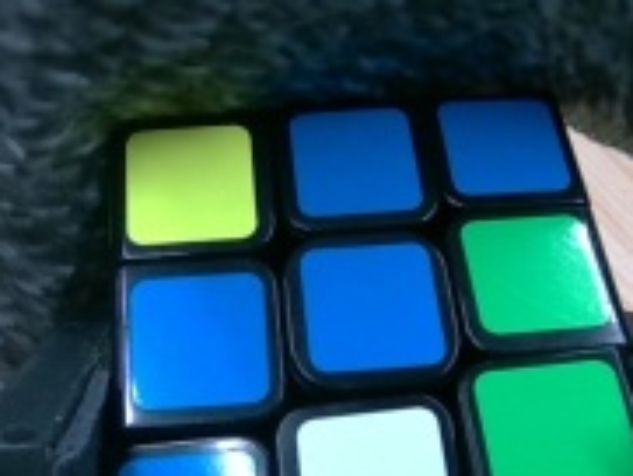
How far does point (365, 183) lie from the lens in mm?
88

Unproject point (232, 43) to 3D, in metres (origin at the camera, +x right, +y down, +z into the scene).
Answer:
(-0.011, -0.024, 0.099)

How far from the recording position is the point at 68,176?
9.1cm

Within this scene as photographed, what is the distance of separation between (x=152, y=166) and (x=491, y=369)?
44mm

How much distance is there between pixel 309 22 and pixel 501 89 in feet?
0.083

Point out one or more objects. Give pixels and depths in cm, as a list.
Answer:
- cloth [281, 15]: 9.6 cm
- cube [361, 355]: 8.0 cm

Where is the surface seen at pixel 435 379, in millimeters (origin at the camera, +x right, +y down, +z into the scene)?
(12, 15, 79)

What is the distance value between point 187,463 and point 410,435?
2.3 cm

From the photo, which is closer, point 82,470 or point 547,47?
point 82,470

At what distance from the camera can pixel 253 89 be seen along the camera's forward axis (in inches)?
3.50

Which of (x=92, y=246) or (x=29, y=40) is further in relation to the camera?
(x=92, y=246)

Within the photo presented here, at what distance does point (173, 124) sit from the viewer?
91mm

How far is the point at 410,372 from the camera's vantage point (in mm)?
79

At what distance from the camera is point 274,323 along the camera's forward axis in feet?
0.267

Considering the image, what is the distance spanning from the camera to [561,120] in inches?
3.70

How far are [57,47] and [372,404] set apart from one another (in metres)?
0.057

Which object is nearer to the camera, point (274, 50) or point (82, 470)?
point (82, 470)

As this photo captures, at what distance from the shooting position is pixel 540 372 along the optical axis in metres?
0.080
